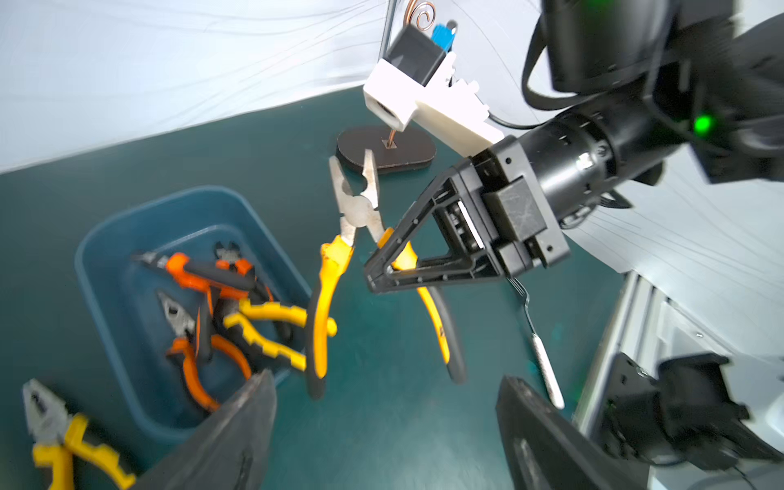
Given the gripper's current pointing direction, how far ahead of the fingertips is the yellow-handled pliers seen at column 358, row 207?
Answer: Roughly 10.7 centimeters ahead of the tips.
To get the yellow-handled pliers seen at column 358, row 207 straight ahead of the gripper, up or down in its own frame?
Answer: Move up.
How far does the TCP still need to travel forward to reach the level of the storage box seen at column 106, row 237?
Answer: About 20.0 centimeters.
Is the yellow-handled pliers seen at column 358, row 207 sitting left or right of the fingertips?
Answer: It's left for the yellow-handled pliers seen at column 358, row 207.
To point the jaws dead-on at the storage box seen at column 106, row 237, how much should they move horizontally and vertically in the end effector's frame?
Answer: It's 30.1 centimeters to the left and 4.5 centimeters down in the gripper's frame.
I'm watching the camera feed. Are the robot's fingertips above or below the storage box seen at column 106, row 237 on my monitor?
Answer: The robot's fingertips appear below the storage box seen at column 106, row 237 in the image.
